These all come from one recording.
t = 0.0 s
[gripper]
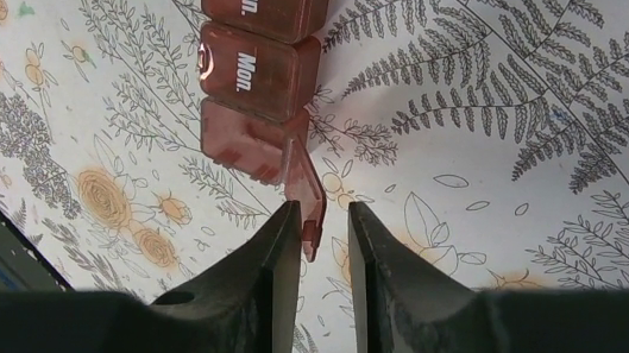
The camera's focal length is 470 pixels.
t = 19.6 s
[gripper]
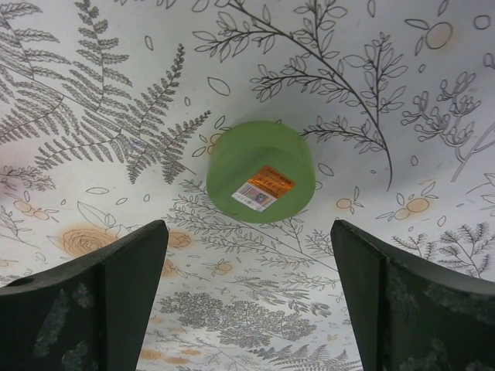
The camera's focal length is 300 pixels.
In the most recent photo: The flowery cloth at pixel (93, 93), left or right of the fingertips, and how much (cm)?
6 left

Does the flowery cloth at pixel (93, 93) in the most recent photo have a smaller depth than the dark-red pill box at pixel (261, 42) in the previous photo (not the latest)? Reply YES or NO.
YES

